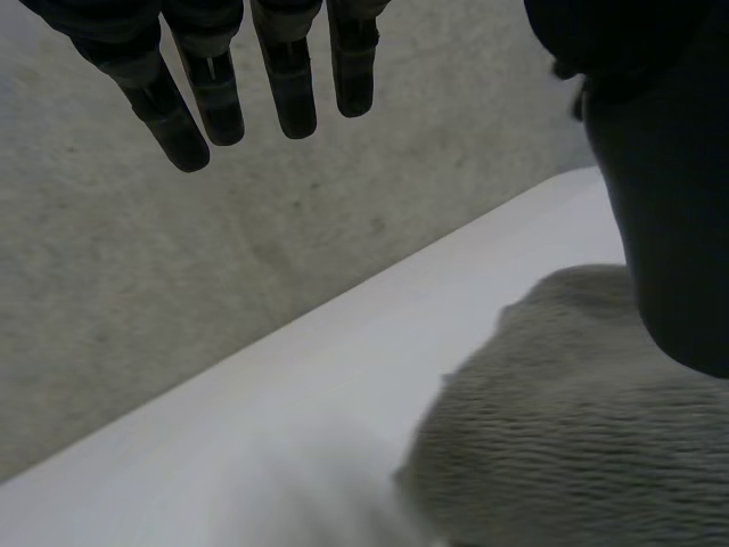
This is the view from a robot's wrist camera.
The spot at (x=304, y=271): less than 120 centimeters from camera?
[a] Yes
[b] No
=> a
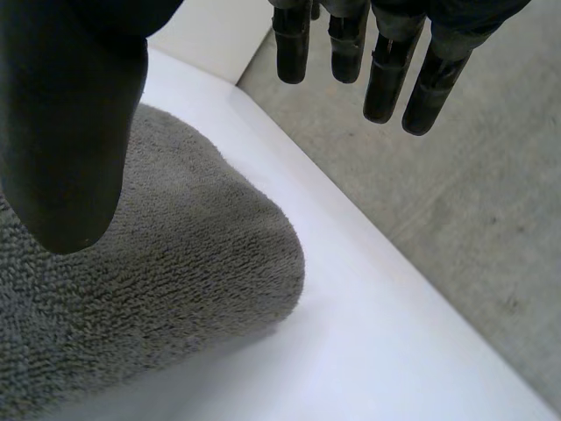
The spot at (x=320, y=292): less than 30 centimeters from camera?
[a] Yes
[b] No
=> b
